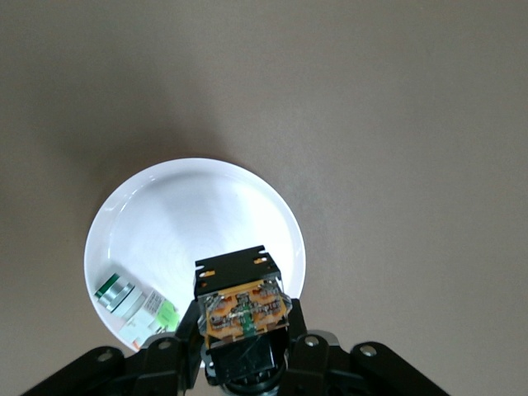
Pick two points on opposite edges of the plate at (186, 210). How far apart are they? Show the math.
Physical size ≈ 17.8 cm
Edge pixels: (85, 276), (290, 210)
Size in pixels = √((290 − 85)² + (276 − 210)²) = 215 px
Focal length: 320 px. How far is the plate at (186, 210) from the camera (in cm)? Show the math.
Depth = focal length × physical size / size in pixels = 320 × 17.8 / 215 = 26.5 cm
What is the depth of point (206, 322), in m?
0.13
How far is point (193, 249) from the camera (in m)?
0.28
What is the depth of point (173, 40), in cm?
25.5
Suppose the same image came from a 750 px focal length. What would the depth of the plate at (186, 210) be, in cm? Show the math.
Depth = focal length × physical size / size in pixels = 750 × 17.8 / 215 = 62.1 cm
